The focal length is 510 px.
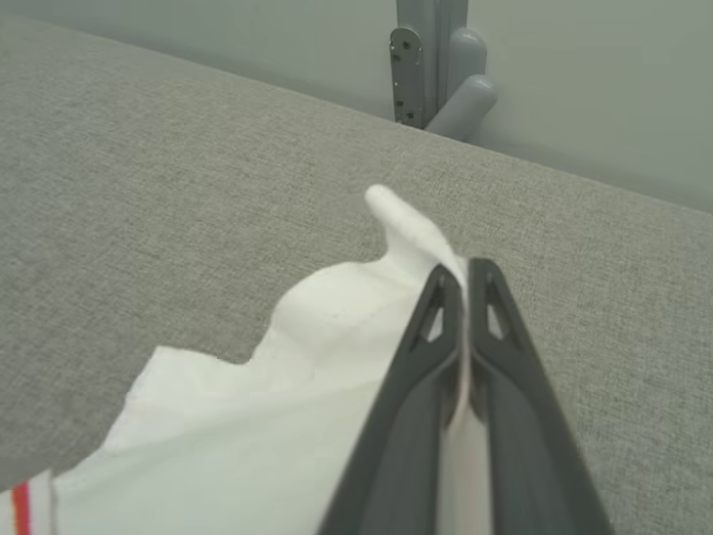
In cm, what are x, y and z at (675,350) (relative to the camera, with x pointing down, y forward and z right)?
(2.9, 16.0, 11.0)

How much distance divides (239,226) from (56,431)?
3.40 inches

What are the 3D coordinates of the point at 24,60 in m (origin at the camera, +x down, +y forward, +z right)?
(-0.109, 0.285, -0.173)

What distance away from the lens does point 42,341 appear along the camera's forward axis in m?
0.184

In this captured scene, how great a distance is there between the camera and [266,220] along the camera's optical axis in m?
0.206

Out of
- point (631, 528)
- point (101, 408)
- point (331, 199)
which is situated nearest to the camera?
point (631, 528)

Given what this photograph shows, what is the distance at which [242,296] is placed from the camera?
0.187 meters

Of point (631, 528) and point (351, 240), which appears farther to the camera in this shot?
point (351, 240)

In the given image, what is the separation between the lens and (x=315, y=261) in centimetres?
19.3

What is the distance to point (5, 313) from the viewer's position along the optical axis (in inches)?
7.56

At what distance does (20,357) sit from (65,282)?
2.8 centimetres

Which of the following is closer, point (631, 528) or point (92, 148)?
point (631, 528)

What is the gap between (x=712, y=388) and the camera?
0.499 feet

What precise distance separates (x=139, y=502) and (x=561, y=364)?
0.422 feet

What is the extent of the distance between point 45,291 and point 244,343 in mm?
76

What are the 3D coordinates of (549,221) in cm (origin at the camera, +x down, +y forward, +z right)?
(-1.9, 20.3, 8.2)

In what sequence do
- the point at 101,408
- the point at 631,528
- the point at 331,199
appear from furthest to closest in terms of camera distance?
the point at 331,199 → the point at 101,408 → the point at 631,528

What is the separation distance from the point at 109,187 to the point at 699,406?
236 mm

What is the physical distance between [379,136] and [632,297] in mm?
137

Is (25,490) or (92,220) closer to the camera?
(25,490)

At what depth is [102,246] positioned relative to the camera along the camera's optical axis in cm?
20.5

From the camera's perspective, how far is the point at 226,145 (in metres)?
0.235

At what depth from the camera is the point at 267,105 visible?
0.852 feet
